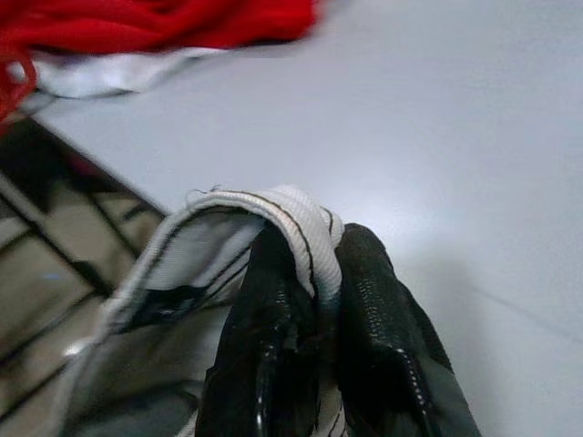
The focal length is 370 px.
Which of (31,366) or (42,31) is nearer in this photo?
(42,31)

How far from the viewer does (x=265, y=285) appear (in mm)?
64

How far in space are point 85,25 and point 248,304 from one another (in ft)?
0.916

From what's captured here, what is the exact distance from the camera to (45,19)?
257 mm

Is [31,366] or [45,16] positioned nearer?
[45,16]

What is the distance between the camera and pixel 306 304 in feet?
0.211

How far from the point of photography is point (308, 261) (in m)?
0.065

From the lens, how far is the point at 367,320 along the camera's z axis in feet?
0.197

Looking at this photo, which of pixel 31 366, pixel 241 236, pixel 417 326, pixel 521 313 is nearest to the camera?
pixel 417 326

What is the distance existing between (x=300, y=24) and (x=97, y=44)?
0.148 m

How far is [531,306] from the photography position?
12.6cm

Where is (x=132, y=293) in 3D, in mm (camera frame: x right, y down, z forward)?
(-38, 19, 88)

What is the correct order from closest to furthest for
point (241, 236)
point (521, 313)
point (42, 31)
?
point (241, 236), point (521, 313), point (42, 31)

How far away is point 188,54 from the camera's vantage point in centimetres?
27.6

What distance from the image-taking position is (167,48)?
28.0 cm

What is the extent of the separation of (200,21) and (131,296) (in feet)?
0.787

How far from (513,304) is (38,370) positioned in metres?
0.997

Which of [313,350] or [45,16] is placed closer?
[313,350]

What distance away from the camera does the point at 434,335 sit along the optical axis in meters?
0.061

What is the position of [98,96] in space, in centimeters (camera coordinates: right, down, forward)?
(-14.4, -8.8, 27.6)

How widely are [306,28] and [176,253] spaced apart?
0.799ft

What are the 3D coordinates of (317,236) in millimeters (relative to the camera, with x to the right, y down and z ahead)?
(5, 4, 68)
